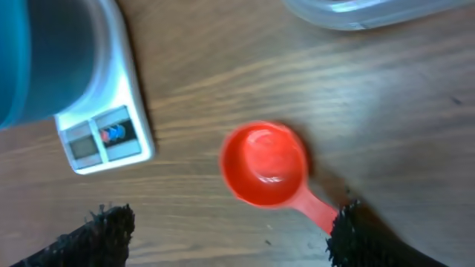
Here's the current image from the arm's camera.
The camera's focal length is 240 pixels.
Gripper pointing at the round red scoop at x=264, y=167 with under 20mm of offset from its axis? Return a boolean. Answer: false
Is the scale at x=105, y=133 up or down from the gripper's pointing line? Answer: down
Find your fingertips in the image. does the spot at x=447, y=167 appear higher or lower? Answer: higher
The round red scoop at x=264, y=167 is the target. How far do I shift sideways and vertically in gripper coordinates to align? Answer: right: 2.2cm, down: 3.1cm
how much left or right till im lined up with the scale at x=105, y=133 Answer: left: 15.3cm
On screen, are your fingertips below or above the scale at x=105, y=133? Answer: below
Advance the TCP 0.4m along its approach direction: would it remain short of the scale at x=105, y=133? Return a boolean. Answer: false
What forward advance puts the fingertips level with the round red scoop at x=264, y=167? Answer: roughly 8.8cm
